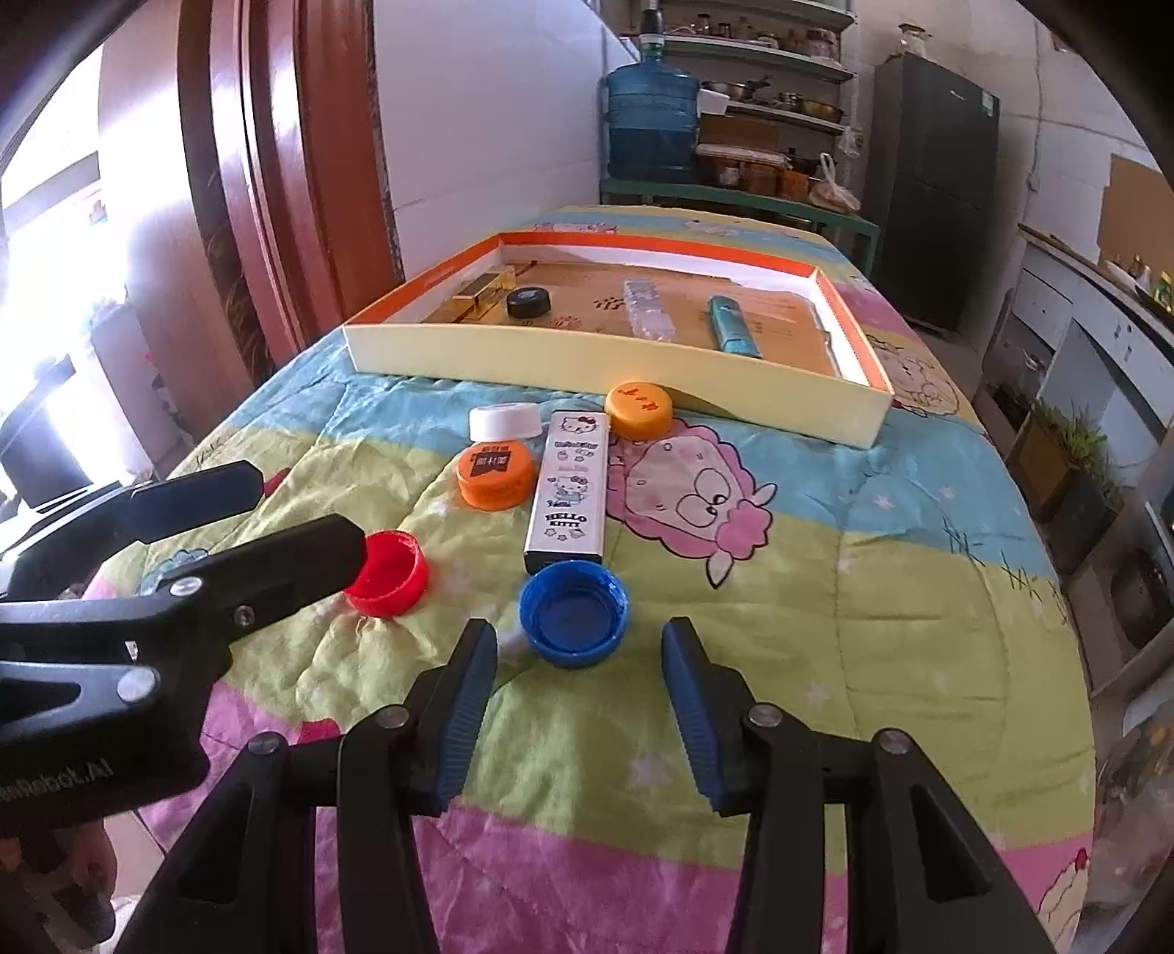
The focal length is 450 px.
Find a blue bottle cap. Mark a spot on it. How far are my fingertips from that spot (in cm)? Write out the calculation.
Where the fingertips would meet: pixel (587, 636), depth: about 12.9 cm
Blue bottle cap: pixel (572, 607), depth: about 13.2 cm
Forward = object depth - fingertip depth = 13.2 - 12.9 = 0.3 cm
Right of the fingertips: about -0.4 cm
Down from the fingertips: about -0.8 cm
Total distance = sqrt(forward^2 + right^2 + down^2) = sqrt(0.3^2 + (-0.4)^2 + (-0.8)^2) = 0.9 cm
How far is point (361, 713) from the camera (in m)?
0.112
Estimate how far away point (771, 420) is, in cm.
19.6
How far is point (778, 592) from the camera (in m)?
0.139
